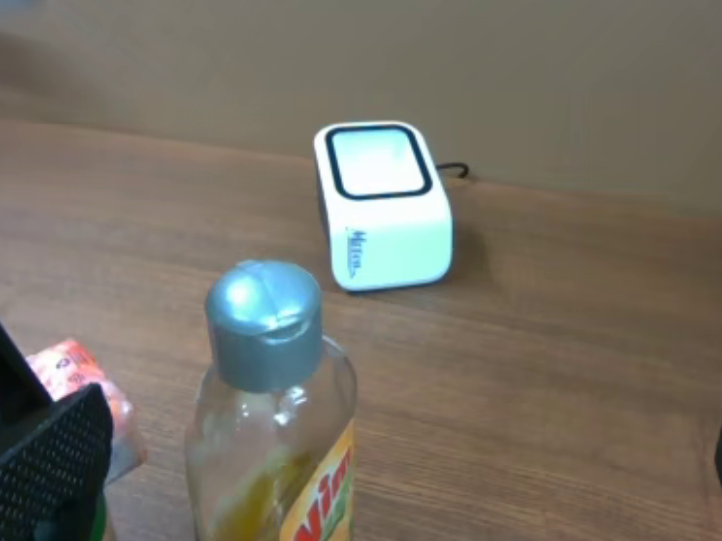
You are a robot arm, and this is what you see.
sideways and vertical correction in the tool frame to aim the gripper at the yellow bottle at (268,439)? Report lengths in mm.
left 41; down 64
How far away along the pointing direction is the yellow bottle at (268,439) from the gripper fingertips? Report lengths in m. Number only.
0.058
